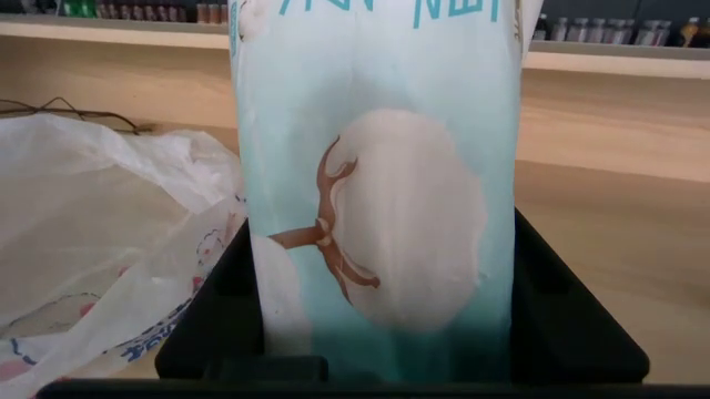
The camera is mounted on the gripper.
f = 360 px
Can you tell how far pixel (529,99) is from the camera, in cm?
54.1 cm.
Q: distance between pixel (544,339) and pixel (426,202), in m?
About 0.034 m apart.
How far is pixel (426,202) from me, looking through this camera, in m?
Its depth is about 0.077 m.
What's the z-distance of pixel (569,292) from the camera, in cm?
That's 7.8 cm.
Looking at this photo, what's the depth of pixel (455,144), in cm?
It's 7.7 cm away.
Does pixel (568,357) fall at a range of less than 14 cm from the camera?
Yes
